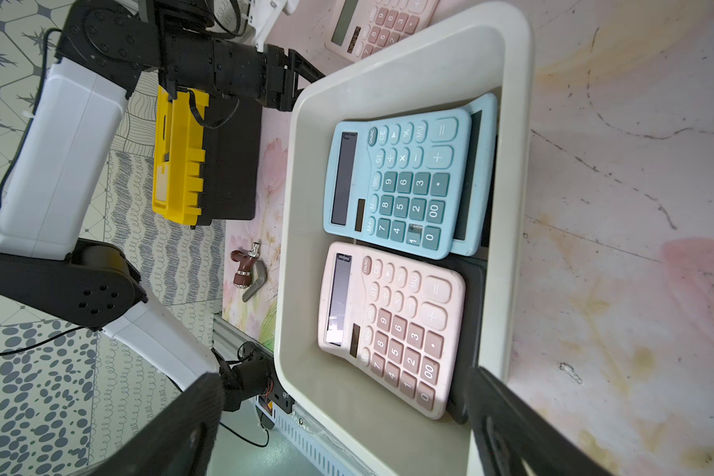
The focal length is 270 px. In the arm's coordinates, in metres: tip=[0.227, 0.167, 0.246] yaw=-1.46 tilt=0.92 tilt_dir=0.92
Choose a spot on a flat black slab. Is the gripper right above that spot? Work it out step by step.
Flat black slab: pixel (472, 330)
Spot straight below the gripper: (479, 323)
Error right in the picture ≈ -0.006 m
Error up in the picture ≈ -0.005 m
Picture right, in the arm's axes = (cos(yaw), sin(yaw)) = (cos(-1.46), sin(-1.46)) = (0.111, -0.994)
Picture up, in the arm's axes = (-sin(yaw), cos(yaw)) = (0.994, 0.111)
Move = error right * picture right + error up * picture up = -0.006 * (0.111, -0.994) + (-0.005) * (0.994, 0.111) = (-0.006, 0.005) m
Goal = tip + move = (0.227, 0.167) + (-0.006, 0.005) = (0.221, 0.172) m
Distance to move = sqrt((-0.006)^2 + 0.005^2) = 0.008 m
Lined up (within 0.02 m)? 0.008 < 0.02, so yes
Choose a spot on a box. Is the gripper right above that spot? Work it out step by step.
Box: pixel (301, 278)
Spot straight below the gripper: (479, 323)
Error right in the picture ≈ -0.172 m
Error up in the picture ≈ 0.027 m
Picture right, in the arm's axes = (cos(yaw), sin(yaw)) = (cos(-1.46), sin(-1.46)) = (0.111, -0.994)
Picture up, in the arm's axes = (-sin(yaw), cos(yaw)) = (0.994, 0.111)
Move = error right * picture right + error up * picture up = -0.172 * (0.111, -0.994) + 0.027 * (0.994, 0.111) = (0.008, 0.174) m
Goal = tip + move = (0.227, 0.167) + (0.008, 0.174) = (0.235, 0.341) m
Distance to move = sqrt(0.008^2 + 0.174^2) = 0.174 m
Lined up (within 0.02 m)? 0.174 >= 0.02, so no
